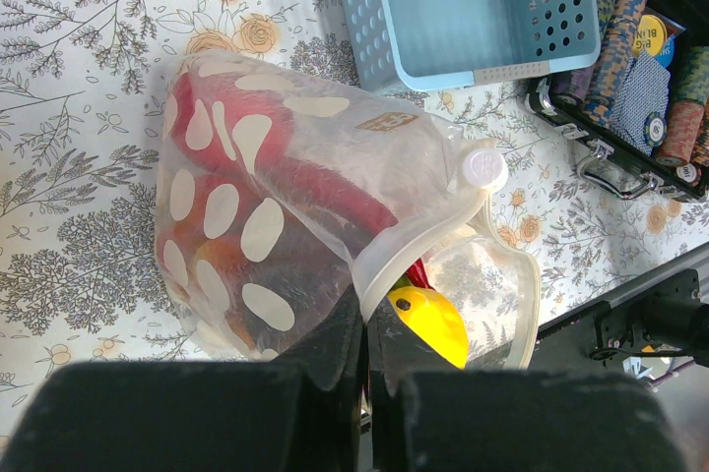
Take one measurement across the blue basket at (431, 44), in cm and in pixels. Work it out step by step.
True span ≈ 21.2 cm
Edges: (353, 46), (599, 46)
Span in the image = 599 - 353 = 246 px
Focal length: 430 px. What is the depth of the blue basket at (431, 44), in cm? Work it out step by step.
Depth = focal length * true span / span in the image = 430 * 21.2 / 246 = 37.1 cm
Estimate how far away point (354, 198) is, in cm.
14.2
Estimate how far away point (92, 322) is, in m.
0.31
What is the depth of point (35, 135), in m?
0.28
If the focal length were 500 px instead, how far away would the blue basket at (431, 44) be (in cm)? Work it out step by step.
Depth = focal length * true span / span in the image = 500 * 21.2 / 246 = 43.1 cm
